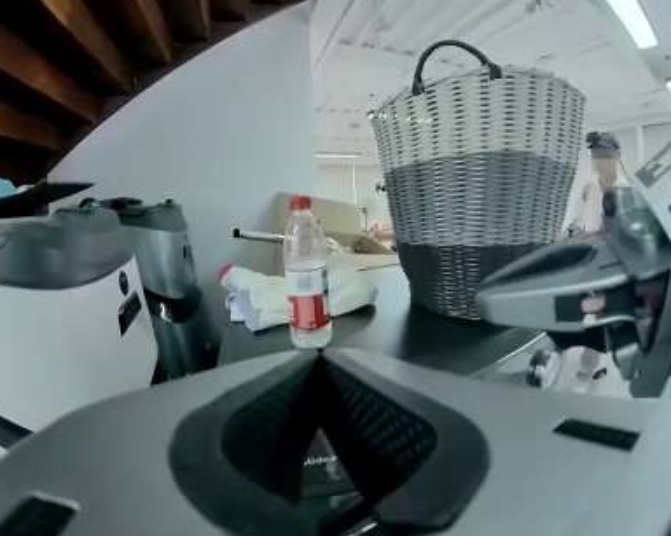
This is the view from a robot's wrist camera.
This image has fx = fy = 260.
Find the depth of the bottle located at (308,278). 0.367 metres
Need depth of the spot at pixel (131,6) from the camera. 0.541 metres
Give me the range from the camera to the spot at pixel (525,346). 0.357 metres
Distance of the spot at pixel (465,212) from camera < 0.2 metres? no
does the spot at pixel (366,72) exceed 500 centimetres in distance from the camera no
